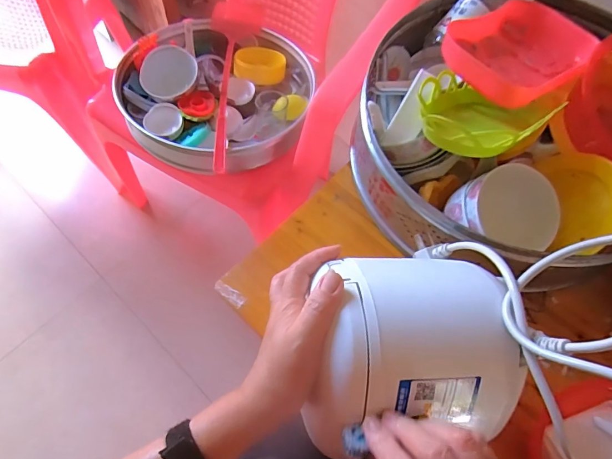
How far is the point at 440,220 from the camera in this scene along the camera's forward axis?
0.449m

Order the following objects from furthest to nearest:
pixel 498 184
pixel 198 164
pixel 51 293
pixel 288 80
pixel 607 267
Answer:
pixel 51 293
pixel 288 80
pixel 198 164
pixel 607 267
pixel 498 184

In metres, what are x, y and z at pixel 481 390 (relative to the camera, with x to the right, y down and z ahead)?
(0.135, 0.126, 0.311)

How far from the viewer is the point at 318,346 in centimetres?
29.9

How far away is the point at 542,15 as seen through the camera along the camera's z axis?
0.532 meters

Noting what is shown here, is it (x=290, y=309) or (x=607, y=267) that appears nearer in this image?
(x=290, y=309)

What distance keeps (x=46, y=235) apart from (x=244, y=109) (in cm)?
72.4

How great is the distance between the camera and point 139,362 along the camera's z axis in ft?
3.100

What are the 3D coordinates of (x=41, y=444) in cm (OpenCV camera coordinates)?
(-62.3, 50.7, 83.5)

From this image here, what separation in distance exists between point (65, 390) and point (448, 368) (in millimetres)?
959

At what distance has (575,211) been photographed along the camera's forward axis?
466mm

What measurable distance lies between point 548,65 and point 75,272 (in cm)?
109.6

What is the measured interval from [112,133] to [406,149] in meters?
0.565

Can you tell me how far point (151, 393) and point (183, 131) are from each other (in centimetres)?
64.2

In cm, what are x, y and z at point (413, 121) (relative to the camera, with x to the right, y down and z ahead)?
(11.5, -11.5, 46.1)

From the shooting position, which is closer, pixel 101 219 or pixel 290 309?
pixel 290 309

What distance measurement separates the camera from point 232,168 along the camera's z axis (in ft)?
2.243

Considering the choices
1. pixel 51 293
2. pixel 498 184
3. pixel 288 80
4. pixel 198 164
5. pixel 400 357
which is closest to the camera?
pixel 400 357

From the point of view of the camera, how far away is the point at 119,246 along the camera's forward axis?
1065mm

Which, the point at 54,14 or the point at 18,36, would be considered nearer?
the point at 54,14

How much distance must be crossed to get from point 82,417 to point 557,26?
113.9 cm

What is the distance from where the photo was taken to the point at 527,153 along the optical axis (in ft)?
1.793

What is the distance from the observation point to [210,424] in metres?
0.288
